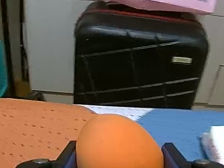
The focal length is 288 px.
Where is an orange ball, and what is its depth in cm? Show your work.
Position in the image: (119, 152)
Edges: (75, 152), (161, 152)
Span in pixels = 161 - 75 = 86 px
Physical span ≈ 4.2 cm
Depth = focal length · physical span / span in pixels = 288 · 4.2 / 86 = 14.1 cm
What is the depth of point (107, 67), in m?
0.726
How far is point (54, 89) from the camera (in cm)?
104.4
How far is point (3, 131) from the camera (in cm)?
20.6
